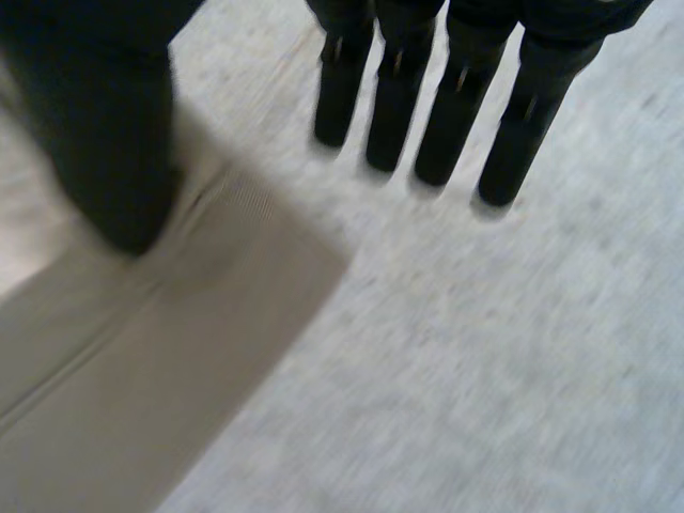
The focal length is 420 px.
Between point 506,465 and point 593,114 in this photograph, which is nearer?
point 506,465

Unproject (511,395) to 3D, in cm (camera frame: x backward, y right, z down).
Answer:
(-51.1, 21.1, 17.5)

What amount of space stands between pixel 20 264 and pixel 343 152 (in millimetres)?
420

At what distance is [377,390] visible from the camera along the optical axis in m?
0.502

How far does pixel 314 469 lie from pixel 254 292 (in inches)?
8.50

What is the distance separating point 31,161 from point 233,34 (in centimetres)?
31.5

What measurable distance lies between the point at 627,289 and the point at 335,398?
1.347 feet

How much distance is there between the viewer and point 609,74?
62.9 centimetres

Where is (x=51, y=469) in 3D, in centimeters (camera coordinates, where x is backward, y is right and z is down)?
(-45.3, -31.1, 23.5)

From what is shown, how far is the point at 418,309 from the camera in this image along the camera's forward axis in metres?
0.527

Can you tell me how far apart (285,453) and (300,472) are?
0.088 ft

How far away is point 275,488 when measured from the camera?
0.469 metres

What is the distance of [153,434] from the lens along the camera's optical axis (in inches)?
18.62

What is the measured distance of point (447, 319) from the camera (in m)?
0.528

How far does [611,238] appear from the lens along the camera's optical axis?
56.8cm

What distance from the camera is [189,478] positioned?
18.37 inches

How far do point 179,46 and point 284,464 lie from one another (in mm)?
561

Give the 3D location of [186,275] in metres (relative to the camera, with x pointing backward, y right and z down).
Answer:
(-0.514, -0.185, 0.027)

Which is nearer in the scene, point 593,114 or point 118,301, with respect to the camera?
point 118,301

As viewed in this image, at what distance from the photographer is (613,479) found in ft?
1.626

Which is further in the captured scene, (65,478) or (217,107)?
(217,107)
